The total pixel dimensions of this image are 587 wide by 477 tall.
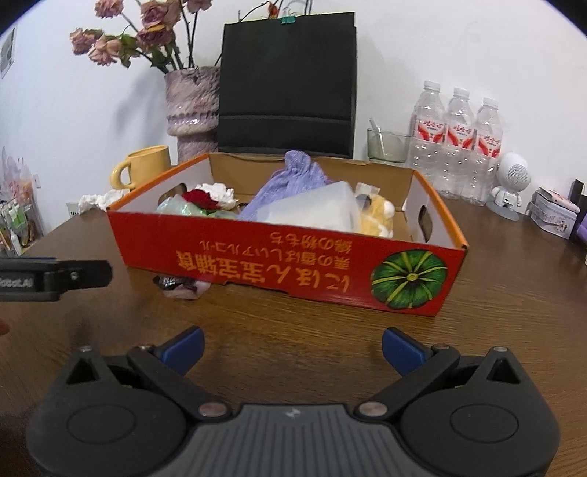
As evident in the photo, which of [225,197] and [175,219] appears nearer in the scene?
[175,219]

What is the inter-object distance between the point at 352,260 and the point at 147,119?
75.2 cm

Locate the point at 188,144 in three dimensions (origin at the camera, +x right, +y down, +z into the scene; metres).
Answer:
(-0.227, -0.257, 0.514)

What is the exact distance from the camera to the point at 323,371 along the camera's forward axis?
0.174 meters

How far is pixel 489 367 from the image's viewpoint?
66mm

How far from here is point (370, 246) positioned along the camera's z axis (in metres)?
0.185

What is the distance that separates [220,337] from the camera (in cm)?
19.7

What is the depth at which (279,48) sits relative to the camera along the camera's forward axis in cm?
36.6

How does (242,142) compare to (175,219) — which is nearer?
(175,219)

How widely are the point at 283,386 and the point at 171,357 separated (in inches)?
3.55

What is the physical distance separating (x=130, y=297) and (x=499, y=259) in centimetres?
44.5

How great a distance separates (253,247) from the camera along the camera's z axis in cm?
20.9

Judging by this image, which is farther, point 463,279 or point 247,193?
point 247,193

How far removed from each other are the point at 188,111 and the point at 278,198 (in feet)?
1.106

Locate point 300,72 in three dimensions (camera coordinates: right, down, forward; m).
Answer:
(0.011, -0.326, 0.380)

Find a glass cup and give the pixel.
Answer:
(386, 146)

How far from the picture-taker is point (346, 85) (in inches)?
14.42

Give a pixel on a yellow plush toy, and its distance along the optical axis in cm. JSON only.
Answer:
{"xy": [378, 217], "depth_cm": 25.7}

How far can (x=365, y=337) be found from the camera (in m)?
0.199
